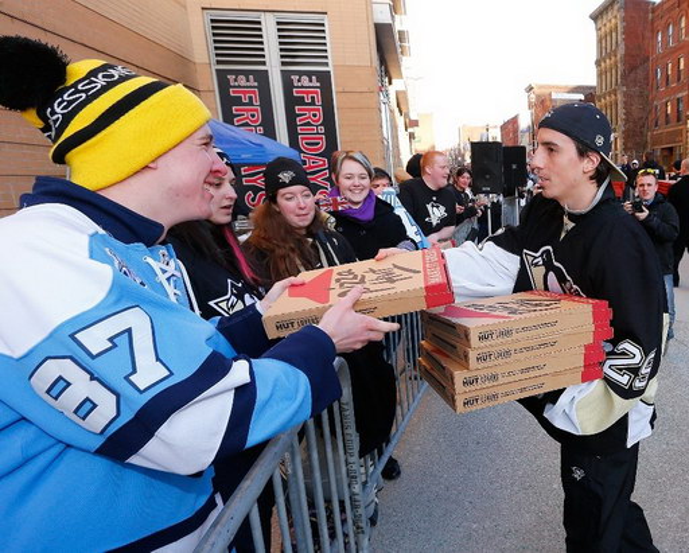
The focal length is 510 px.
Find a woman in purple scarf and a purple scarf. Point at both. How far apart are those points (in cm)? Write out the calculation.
Woman in purple scarf: pixel (365, 224), depth ≈ 249.3 cm
Purple scarf: pixel (359, 210), depth ≈ 246.4 cm
Difference across the image ≈ 6.8 cm
Depth difference = 249.3 - 246.4 = 2.9 cm
Straight-line distance = √(difference across the image² + depth difference²) = √(6.8² + 2.9²) = 7.4 cm
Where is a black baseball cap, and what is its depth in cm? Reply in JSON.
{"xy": [584, 129], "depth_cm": 131.8}
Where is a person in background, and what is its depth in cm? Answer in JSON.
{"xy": [318, 249], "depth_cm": 197.2}
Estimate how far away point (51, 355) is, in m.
0.731
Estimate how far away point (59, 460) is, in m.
0.791
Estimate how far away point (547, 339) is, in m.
1.187
